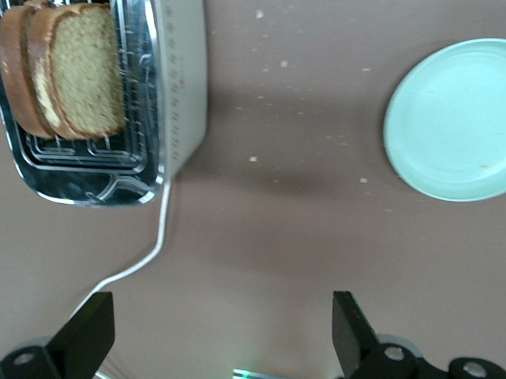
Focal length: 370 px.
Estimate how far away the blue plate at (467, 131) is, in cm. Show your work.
Physical span: about 19.7 cm
Edge pixels: (467, 41), (467, 200)
Apparent span = 200 - 41 = 159 px
Distance = focal length * physical span / apparent span = 370 * 19.7 / 159 = 45.8 cm
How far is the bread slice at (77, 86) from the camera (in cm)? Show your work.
Physical span: about 10.0 cm
Edge pixels: (68, 6), (83, 138)
Apparent span = sqrt((83 - 68)^2 + (138 - 6)^2) = 133 px
Distance = focal length * physical span / apparent span = 370 * 10.0 / 133 = 27.8 cm
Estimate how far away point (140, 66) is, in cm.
30.1
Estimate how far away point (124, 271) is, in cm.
59.8
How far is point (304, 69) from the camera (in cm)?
45.9
